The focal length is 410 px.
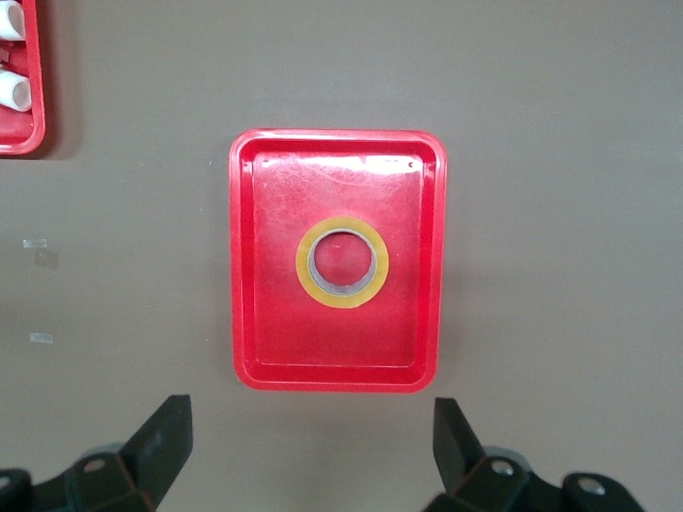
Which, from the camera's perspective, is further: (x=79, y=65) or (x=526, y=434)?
(x=526, y=434)

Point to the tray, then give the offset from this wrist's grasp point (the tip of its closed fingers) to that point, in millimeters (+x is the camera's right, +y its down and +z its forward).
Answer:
(275, 334), offset (-82, 44, 397)

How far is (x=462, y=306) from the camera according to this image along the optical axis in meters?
0.553

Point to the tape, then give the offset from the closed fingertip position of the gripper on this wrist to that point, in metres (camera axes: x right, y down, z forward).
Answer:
(342, 264), offset (0.008, -0.051, 0.383)

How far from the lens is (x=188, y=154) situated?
530mm

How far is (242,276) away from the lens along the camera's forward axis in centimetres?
52.6

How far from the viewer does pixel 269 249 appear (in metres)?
0.545

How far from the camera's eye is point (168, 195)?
538mm

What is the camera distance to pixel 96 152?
1.741 feet

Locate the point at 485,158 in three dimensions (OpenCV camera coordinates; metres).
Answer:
(0.179, -0.127, 0.526)

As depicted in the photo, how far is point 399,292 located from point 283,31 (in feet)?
1.188

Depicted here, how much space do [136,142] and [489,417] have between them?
60.2cm

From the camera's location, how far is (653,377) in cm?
56.2

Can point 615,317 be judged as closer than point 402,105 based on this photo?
No

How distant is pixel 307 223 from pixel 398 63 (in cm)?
23.0

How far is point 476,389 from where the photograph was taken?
568 millimetres

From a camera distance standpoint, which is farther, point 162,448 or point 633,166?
point 633,166

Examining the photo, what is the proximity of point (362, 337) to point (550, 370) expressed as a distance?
26.2 cm

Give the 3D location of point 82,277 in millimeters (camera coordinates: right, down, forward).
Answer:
(-354, 27, 554)
